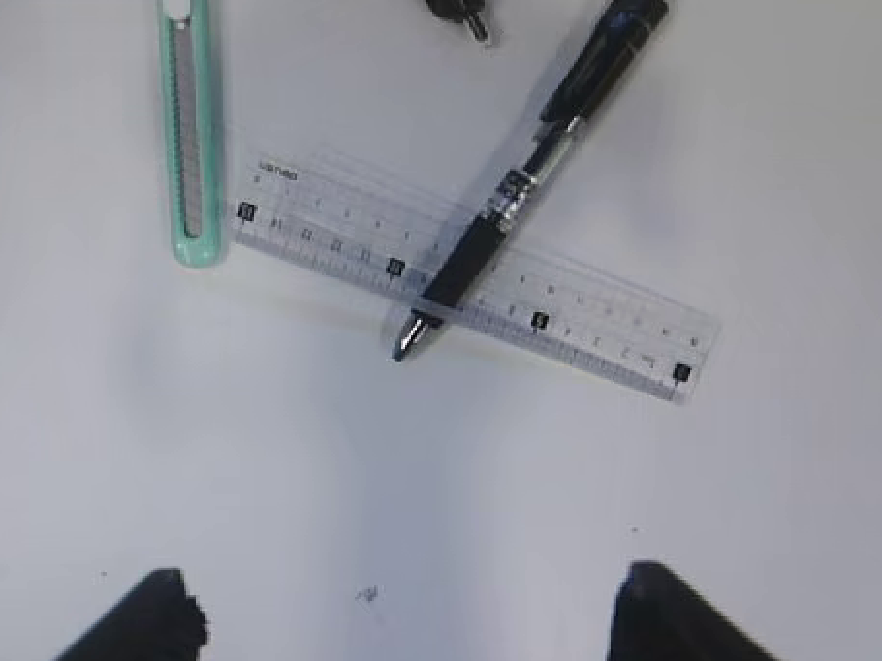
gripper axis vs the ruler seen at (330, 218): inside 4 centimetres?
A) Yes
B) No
A

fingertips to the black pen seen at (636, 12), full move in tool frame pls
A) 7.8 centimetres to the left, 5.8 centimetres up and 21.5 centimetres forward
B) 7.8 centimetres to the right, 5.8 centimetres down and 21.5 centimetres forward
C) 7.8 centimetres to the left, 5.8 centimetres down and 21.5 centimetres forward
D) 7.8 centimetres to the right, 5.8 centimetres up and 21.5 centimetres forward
D

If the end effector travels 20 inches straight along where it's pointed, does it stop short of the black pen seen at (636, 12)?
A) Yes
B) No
B

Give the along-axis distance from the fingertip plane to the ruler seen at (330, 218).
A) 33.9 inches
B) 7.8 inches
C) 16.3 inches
B

